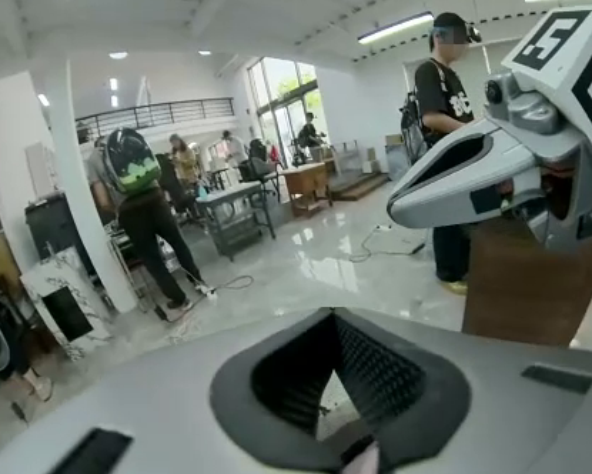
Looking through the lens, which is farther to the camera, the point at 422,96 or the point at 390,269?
the point at 390,269

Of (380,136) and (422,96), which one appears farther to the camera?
(380,136)

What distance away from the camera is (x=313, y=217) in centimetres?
330.9

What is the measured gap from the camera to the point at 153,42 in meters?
1.661

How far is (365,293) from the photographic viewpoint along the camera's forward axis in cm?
149.1

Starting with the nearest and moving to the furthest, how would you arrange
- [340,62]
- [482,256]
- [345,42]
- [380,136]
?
[482,256]
[345,42]
[340,62]
[380,136]

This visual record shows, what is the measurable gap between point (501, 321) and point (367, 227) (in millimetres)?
1948

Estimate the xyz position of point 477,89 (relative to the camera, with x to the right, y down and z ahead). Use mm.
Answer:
(3402, -2746, 2596)

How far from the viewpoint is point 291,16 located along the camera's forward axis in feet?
6.485

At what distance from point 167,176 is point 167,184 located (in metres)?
0.118

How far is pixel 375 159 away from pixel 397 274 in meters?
3.976

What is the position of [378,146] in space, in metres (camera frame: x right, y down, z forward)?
(1.934, -2.131, 4.514)

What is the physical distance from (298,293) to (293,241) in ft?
3.331

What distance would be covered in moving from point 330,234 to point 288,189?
118.0 cm

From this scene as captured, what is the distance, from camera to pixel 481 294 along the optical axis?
62.0 centimetres

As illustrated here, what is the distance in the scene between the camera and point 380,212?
2832 mm

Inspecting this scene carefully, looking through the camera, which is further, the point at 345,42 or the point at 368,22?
the point at 345,42

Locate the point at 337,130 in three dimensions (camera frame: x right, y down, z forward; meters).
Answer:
(1.027, -2.748, 5.035)

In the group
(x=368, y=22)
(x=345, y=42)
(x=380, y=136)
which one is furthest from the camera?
(x=380, y=136)

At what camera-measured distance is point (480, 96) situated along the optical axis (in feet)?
8.632

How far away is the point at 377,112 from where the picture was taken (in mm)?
4137

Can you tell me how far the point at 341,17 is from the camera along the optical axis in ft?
6.827

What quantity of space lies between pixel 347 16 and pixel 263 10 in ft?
4.070
